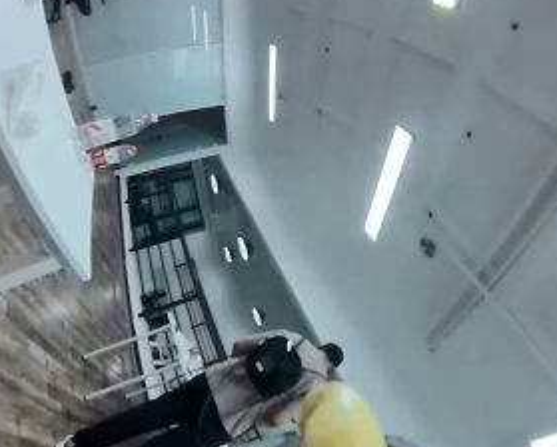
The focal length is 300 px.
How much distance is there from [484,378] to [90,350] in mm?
3735

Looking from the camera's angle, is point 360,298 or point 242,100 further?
point 242,100

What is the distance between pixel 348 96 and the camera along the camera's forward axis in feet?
14.039

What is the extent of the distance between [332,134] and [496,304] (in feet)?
11.824

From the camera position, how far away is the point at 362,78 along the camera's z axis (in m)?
3.900

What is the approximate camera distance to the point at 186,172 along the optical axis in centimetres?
575.2

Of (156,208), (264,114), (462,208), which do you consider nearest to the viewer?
(462,208)

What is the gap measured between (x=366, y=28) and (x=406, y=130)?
87.41 inches

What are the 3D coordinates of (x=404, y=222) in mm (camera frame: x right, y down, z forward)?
(1552, -53, 3570)

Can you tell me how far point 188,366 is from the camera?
1998 mm

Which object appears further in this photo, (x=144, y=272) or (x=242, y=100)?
(x=242, y=100)

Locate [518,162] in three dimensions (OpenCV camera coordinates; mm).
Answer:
(1926, -600, 2053)

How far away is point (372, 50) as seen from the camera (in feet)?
11.710

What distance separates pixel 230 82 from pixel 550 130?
5033 mm

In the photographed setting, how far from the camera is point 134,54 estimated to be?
15.050ft

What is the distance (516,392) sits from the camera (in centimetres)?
203.3

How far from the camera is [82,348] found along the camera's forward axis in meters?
1.994

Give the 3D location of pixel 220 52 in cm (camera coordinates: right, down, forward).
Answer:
(-103.8, -294.7, 511.3)

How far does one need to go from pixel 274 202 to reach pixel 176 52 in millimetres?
2982

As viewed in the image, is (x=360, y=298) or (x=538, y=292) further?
(x=360, y=298)

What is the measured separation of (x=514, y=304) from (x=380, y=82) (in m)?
2.984

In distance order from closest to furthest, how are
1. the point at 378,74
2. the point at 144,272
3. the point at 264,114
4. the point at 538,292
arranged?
the point at 538,292, the point at 378,74, the point at 144,272, the point at 264,114

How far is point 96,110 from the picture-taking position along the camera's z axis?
15.941 feet
